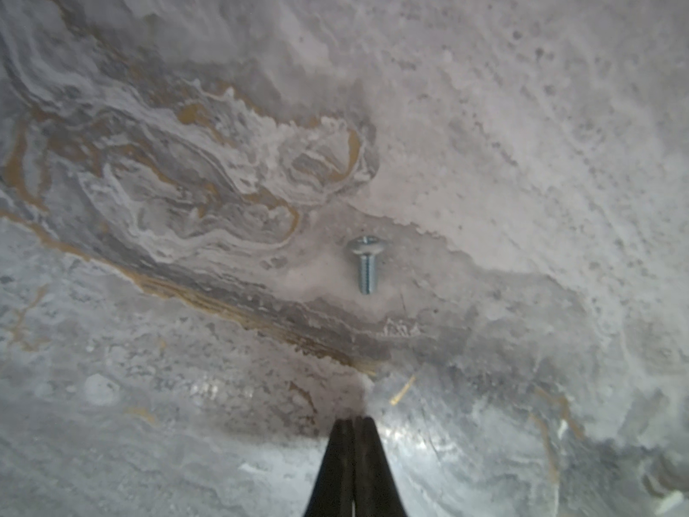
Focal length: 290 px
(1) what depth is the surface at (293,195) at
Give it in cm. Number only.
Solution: 8.5
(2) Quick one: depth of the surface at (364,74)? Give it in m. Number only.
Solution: 0.081
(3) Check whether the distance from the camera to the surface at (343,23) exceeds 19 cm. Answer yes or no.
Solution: no
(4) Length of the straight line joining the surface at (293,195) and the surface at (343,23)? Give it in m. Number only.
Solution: 0.045
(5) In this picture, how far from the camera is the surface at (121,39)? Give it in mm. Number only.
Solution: 77
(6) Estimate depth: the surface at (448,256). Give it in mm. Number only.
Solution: 90
